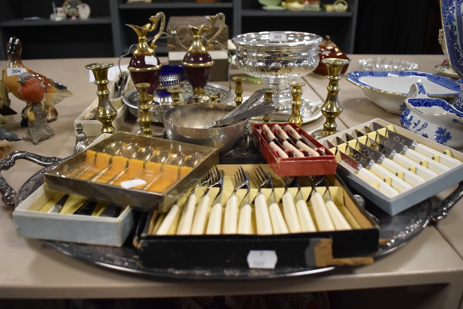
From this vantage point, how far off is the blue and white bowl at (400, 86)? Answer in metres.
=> It's roughly 1.212 metres from the lens.
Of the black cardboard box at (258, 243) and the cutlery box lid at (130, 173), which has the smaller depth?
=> The black cardboard box is the nearer one.
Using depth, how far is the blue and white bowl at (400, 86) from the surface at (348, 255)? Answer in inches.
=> About 25.7 inches apart.
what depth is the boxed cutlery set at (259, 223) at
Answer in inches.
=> About 27.5 inches.
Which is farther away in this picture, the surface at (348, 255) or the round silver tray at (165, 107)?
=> The farther one is the round silver tray at (165, 107).
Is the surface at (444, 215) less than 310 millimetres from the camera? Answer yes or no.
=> No
